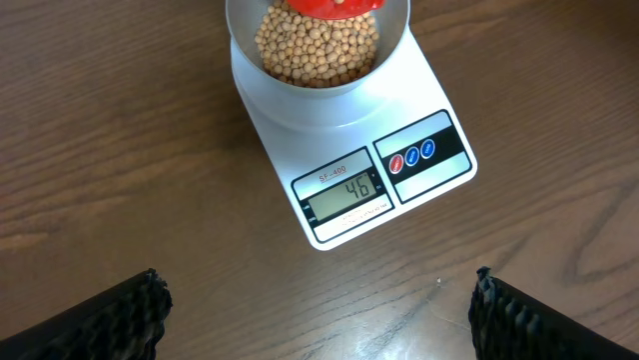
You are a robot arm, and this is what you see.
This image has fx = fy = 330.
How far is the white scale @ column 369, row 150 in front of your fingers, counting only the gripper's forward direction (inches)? Still 6.8 in.
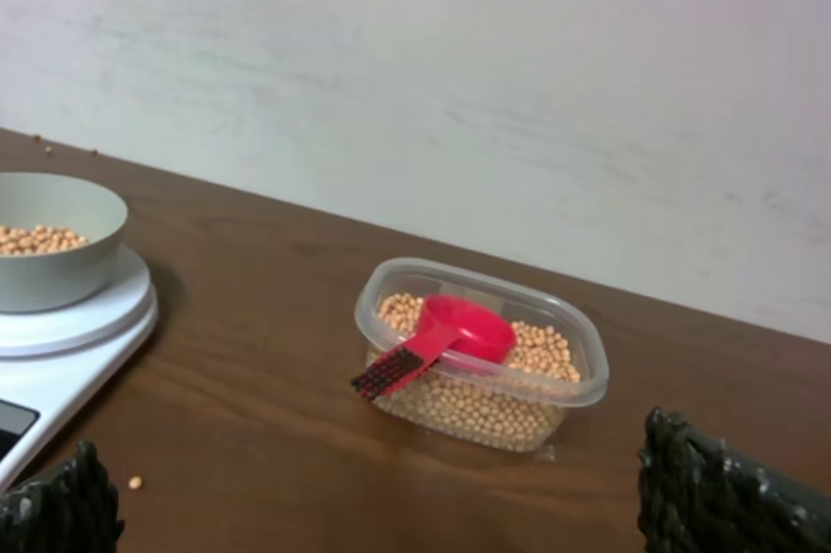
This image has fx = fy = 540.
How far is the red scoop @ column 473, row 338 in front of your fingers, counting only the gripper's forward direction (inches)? Still 9.3 in.
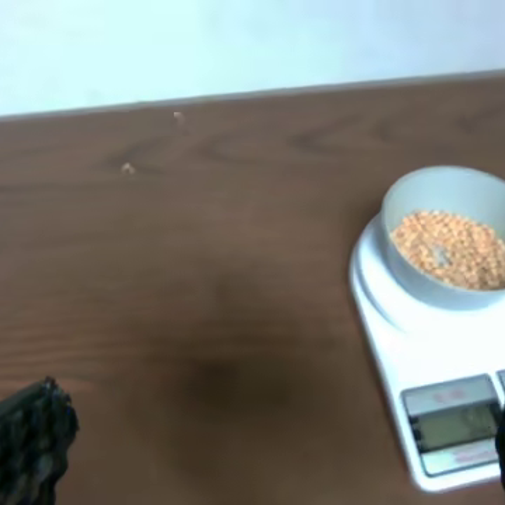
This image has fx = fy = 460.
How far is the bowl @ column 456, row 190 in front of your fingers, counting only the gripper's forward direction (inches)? Still 11.1 in.
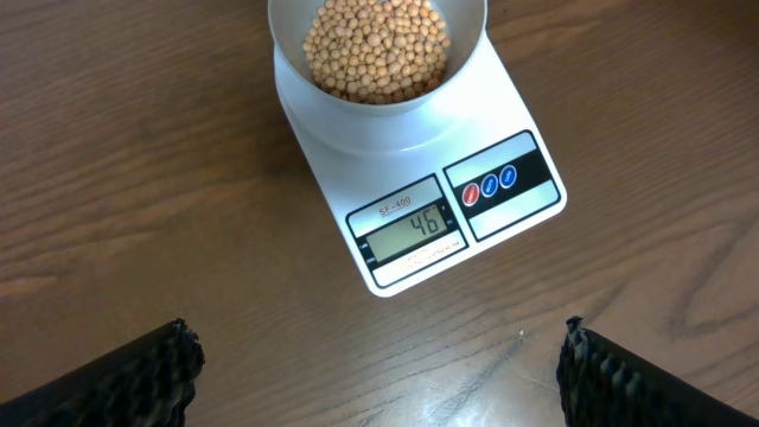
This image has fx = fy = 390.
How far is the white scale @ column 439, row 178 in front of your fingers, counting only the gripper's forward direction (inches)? Still 6.8 in.
